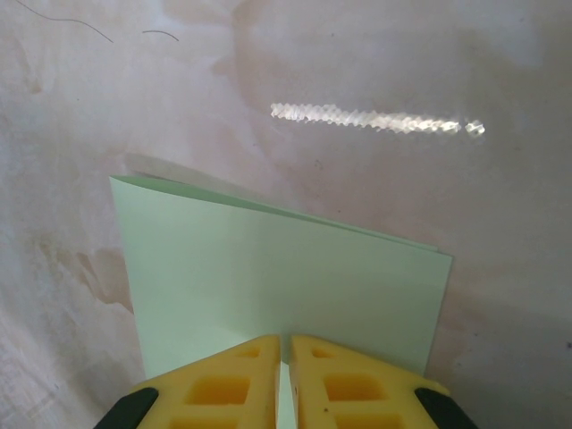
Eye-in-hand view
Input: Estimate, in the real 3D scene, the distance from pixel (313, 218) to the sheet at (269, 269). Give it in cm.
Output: roughly 1.9 centimeters
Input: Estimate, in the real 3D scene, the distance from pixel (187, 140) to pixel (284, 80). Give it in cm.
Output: roughly 3.4 centimeters
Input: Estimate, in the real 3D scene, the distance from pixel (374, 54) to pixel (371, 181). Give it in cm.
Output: roughly 2.3 centimeters
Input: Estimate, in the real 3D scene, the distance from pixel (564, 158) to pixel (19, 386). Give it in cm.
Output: roughly 33.8 centimeters
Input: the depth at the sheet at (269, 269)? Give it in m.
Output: roughly 0.088 meters
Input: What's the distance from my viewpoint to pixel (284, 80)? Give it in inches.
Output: roughly 2.9 inches
